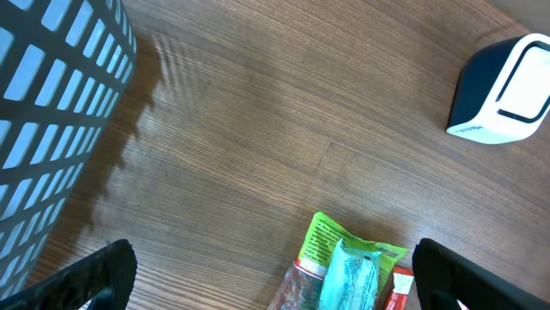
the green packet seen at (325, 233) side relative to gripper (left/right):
right
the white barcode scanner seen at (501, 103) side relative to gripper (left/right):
right
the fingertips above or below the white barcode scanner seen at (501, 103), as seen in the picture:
below
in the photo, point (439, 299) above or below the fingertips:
below
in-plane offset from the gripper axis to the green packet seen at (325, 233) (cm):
5.9 right, 15.9 down
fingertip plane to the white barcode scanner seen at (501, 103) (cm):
24.7
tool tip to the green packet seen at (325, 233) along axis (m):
0.189
